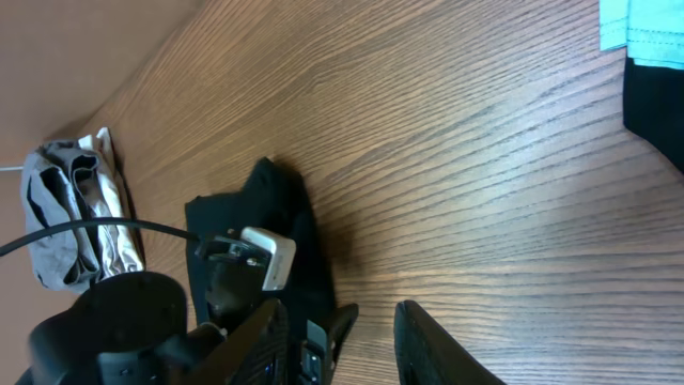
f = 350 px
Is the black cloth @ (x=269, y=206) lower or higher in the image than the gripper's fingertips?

higher

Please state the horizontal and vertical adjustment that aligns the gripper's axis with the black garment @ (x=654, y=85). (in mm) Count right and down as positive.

183, -44

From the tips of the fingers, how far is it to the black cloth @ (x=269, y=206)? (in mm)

282

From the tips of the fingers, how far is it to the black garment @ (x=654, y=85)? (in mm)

233

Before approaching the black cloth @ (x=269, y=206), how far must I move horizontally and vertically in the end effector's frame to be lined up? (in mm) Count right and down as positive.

-74, 96

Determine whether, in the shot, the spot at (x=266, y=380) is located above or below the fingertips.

below

